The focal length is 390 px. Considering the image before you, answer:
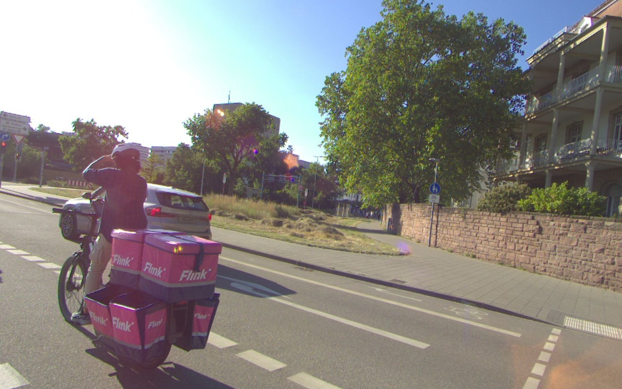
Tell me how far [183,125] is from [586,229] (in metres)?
37.9

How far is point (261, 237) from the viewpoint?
1605 cm

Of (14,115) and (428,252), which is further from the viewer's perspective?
(14,115)

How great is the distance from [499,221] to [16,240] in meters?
16.4

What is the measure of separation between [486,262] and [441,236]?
4324 mm

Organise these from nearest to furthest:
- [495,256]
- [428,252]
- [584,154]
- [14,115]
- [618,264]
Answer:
[618,264]
[495,256]
[428,252]
[584,154]
[14,115]

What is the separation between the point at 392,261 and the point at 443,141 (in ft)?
43.4

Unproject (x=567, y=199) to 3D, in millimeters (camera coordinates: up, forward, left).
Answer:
(-163, 14385, -9706)

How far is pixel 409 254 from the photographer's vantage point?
51.4ft

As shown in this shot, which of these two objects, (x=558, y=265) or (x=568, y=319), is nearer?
(x=568, y=319)

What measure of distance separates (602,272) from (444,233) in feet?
27.1

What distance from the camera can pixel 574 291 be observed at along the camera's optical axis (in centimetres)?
1129

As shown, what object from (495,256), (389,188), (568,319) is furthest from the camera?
(389,188)

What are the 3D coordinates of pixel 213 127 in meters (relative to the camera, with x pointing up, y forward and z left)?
(6.64, 41.49, 10.03)

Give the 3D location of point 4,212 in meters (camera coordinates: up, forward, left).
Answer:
(-0.65, 14.82, 11.15)

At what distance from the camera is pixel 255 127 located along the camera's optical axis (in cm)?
4176

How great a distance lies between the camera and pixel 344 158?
3651cm

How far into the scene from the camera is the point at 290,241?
1514 cm

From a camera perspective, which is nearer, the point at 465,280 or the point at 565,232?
the point at 465,280

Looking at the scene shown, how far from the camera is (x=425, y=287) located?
926 cm

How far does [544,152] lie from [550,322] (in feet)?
83.4

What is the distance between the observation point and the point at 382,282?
9.57 m

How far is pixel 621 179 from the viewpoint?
78.9ft
